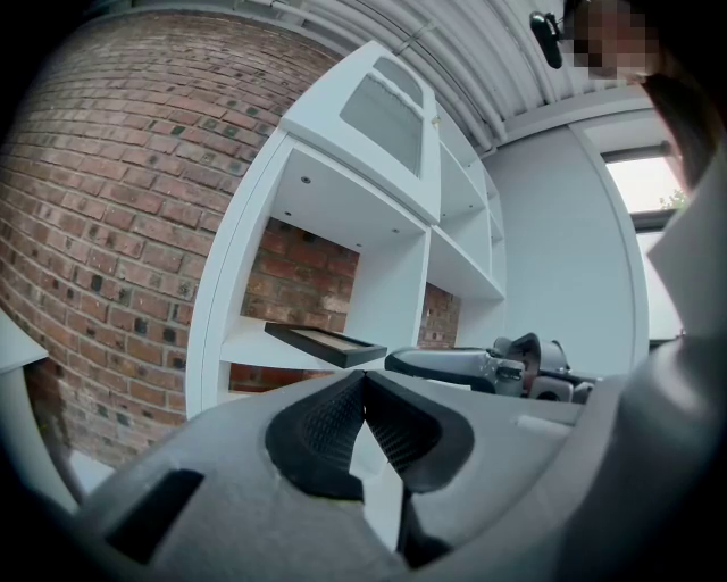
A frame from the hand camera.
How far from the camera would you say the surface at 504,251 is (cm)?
Depth: 72.9 centimetres.

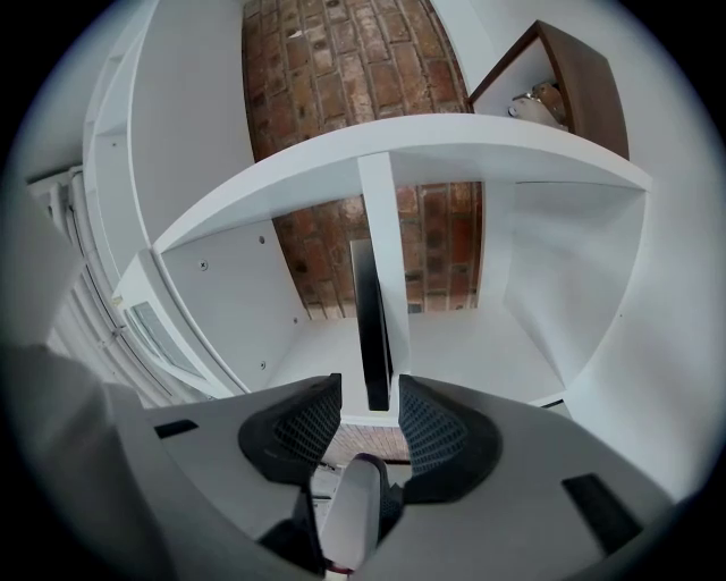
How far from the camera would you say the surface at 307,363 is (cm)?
Depth: 29.5 centimetres.

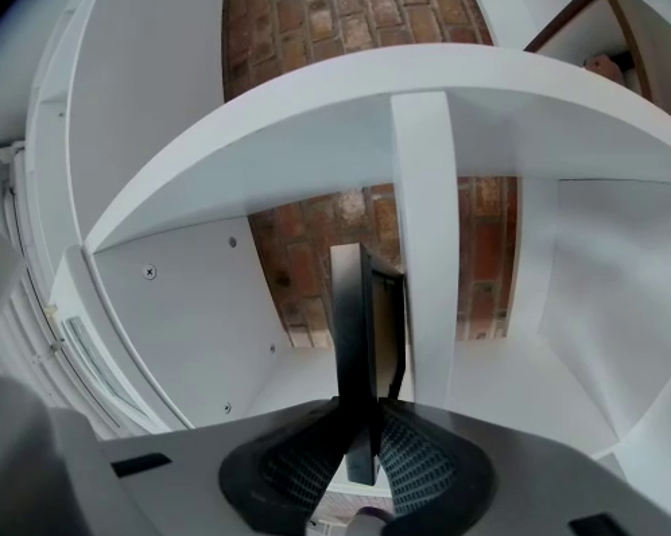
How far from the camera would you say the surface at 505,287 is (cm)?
Depth: 31.4 centimetres.

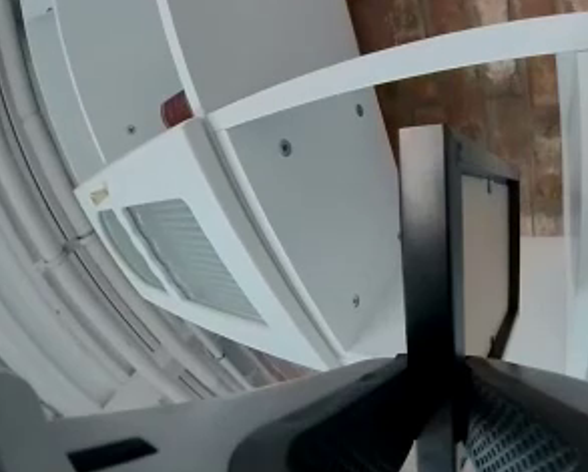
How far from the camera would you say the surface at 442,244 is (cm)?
Depth: 8.8 centimetres.

